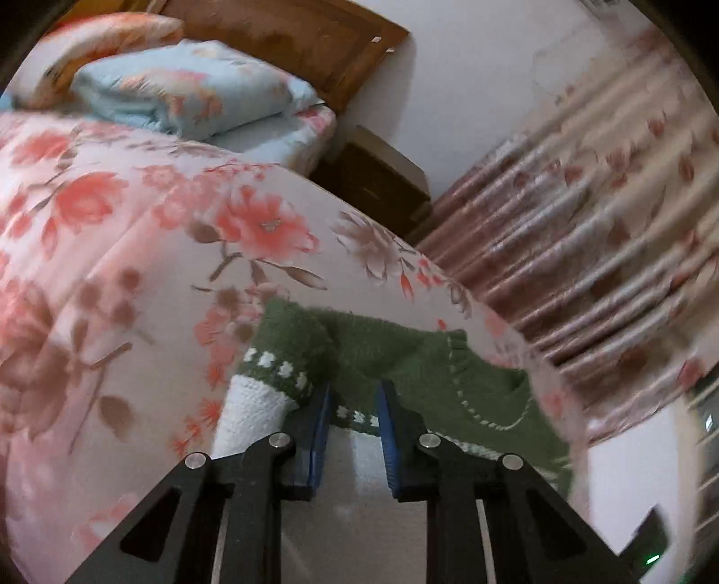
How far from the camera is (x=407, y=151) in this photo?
1343 mm

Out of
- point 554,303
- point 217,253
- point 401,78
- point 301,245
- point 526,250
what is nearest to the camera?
point 217,253

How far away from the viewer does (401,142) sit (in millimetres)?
1305

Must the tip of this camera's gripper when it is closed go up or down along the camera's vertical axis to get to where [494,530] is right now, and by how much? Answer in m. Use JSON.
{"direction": "down", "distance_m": 0.023}

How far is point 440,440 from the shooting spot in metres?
0.077

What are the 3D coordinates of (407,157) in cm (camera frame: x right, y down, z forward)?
(30.4, -88.8, 136.8)

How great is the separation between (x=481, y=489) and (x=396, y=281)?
19.3 cm

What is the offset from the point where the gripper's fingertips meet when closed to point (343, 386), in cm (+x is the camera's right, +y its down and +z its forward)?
(-0.5, 0.1, 0.1)

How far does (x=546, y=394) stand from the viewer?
351 mm

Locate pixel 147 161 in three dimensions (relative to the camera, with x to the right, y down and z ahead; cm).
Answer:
(-14.8, -10.9, 13.4)

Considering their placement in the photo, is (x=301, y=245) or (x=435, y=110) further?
(x=435, y=110)

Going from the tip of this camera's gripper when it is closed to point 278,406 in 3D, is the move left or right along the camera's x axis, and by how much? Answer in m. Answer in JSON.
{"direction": "left", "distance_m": 0.028}

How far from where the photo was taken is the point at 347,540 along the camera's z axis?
10.0 cm

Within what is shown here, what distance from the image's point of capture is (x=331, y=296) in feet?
0.601

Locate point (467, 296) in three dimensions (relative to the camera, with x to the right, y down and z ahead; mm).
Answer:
(137, -21, 315)

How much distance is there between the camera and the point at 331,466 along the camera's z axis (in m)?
0.110

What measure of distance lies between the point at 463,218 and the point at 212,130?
3.407ft

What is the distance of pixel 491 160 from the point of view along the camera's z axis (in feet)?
3.570

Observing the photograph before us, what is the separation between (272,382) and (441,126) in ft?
5.198

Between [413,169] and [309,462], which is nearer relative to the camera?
[309,462]

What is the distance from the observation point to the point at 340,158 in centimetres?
112.6

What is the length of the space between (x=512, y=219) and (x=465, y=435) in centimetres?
96.3

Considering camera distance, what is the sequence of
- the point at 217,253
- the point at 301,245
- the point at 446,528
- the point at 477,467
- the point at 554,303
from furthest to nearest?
the point at 554,303, the point at 301,245, the point at 217,253, the point at 477,467, the point at 446,528

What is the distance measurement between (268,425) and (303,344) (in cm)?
3.6

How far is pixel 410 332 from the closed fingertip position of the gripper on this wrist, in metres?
0.072

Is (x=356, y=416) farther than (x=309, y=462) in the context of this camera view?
Yes

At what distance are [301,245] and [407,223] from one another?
1.257 m
